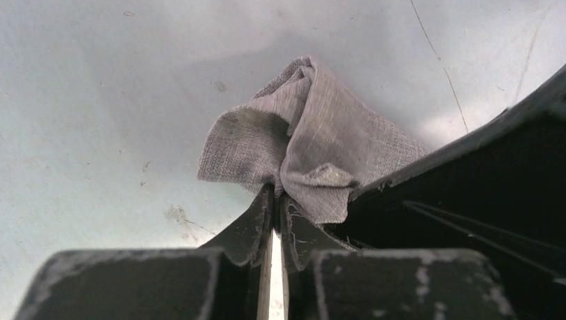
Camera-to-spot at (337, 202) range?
11.7 centimetres.
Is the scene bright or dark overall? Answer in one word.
Bright
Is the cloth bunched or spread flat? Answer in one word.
Bunched
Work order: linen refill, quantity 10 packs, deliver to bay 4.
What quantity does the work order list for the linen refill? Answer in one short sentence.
The work order lists 10 packs.
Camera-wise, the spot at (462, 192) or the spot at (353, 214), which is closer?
The spot at (462, 192).
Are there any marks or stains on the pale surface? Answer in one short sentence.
Yes, there are marks and stains on the pale surface.
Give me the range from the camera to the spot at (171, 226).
15.9 centimetres.
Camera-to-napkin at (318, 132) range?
12.7 centimetres.
